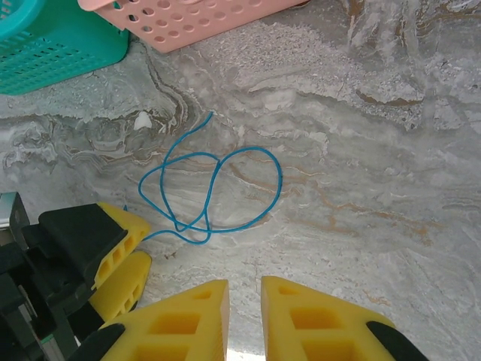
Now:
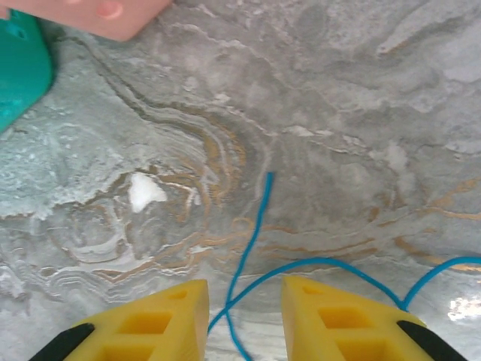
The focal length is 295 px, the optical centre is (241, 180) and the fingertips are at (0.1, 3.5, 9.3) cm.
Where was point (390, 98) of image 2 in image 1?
[246, 108]
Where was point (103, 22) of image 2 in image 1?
[156, 43]
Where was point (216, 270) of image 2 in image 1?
[158, 164]
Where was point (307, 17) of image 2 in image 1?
[231, 70]
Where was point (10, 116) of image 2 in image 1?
[96, 66]
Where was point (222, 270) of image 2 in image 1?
[160, 165]
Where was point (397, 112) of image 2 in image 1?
[247, 114]
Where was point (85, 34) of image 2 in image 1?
[148, 44]
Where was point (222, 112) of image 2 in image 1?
[189, 96]
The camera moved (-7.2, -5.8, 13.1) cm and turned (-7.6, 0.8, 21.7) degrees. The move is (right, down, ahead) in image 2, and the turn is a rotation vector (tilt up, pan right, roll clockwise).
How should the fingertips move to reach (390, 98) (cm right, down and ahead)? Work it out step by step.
Same point in image 1: (246, 108)
Lens distortion: small
Corrected for the turn = (246, 108) rotated by (7.6, -0.8, -21.7) degrees = (206, 70)
Disparity in x = 206 - 390 = -184 px
Pixels from centre = 206 - 241 = -35 px
Depth = (focal length · move right - pixels from centre · move ahead) / disparity = (295 · (-7.2) - (-35) · 13.1) / (-184) = (-2124 - (-458.5)) / (-184) = -1665.5 / (-184) = 9.1 cm
Right of the camera = (x - centre x) · depth / focal length = (390 - 241) · 9.1 / 295 = 4.6 cm
Down from the camera = (y - centre y) · depth / focal length = (98 - 180) · 9.1 / 295 = -2.5 cm
Offset = (right, down, depth) - fingertips = (4.6, -2.5, 9.1) - (0.1, 3.5, 9.3) = (4.5, -6.0, -0.2) cm
Is that point where the fingertips would close? no
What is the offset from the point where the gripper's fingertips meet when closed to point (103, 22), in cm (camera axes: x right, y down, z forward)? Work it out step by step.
Same point in image 1: (156, 43)
Lens distortion: small, but the point shifts too little to triangulate reliably
Depth ≈ 10.6 cm
Right of the camera = (x - centre x) · depth / focal length = (103 - 241) · 10.6 / 295 = -5.0 cm
Down from the camera = (y - centre y) · depth / focal length = (22 - 180) · 10.6 / 295 = -5.7 cm
Offset = (right, down, depth) - fingertips = (-5.0, -5.7, 10.6) - (0.1, 3.5, 9.3) = (-5.1, -9.2, 1.3) cm
Is that point where the fingertips would close? no
